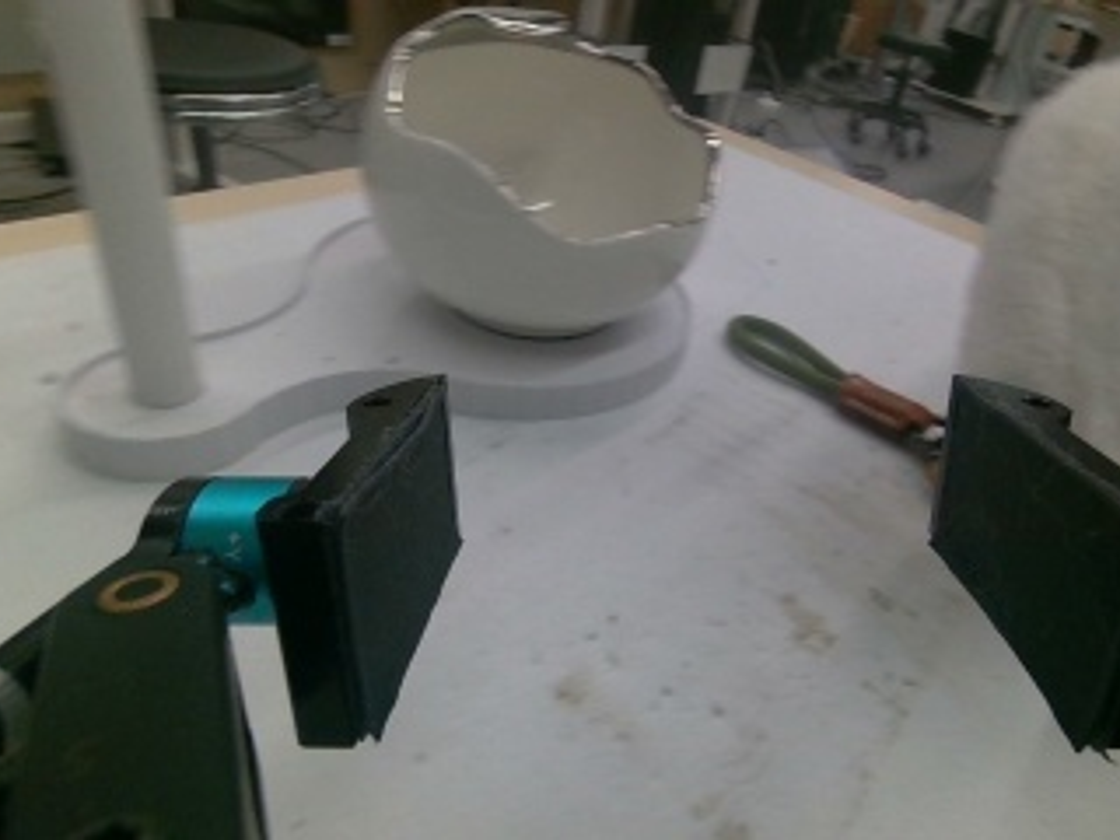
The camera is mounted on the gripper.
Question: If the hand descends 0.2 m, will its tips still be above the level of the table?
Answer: nope

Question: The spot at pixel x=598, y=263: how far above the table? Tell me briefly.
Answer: The spot at pixel x=598, y=263 is 0.062 m above the table.

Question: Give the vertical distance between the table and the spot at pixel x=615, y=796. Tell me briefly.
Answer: The spot at pixel x=615, y=796 is 0.000 m above the table.

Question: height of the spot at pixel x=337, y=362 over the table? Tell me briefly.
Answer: The spot at pixel x=337, y=362 is 0.015 m above the table.

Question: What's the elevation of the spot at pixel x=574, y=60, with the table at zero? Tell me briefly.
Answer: Relative to the table, the height of the spot at pixel x=574, y=60 is 0.107 m.

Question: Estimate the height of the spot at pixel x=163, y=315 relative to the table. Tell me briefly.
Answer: Relative to the table, the height of the spot at pixel x=163, y=315 is 0.043 m.

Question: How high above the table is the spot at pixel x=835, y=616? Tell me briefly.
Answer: The spot at pixel x=835, y=616 is 0.000 m above the table.

